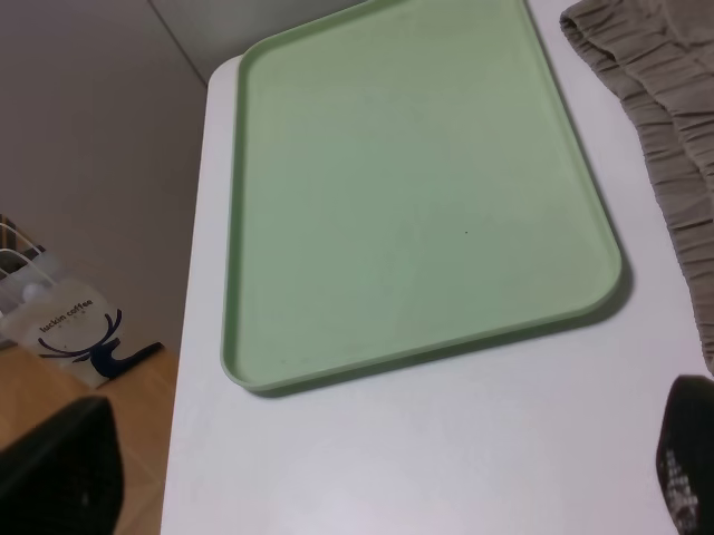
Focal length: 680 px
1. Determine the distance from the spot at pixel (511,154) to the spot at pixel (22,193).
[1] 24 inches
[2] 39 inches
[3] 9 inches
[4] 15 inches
[1] 24 inches
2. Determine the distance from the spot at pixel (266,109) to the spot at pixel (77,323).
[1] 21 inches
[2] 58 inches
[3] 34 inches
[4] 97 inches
[3] 34 inches
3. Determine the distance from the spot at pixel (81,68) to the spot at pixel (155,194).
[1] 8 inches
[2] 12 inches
[1] 8 inches
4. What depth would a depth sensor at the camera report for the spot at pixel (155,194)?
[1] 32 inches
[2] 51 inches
[1] 32 inches
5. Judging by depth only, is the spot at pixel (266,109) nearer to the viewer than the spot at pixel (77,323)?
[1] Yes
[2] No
[1] Yes
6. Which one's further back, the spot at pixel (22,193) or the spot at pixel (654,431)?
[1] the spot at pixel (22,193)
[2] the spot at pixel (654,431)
[1] the spot at pixel (22,193)
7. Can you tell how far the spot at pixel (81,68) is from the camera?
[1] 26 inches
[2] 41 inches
[1] 26 inches
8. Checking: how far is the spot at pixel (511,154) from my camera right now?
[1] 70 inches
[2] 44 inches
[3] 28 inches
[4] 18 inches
[4] 18 inches
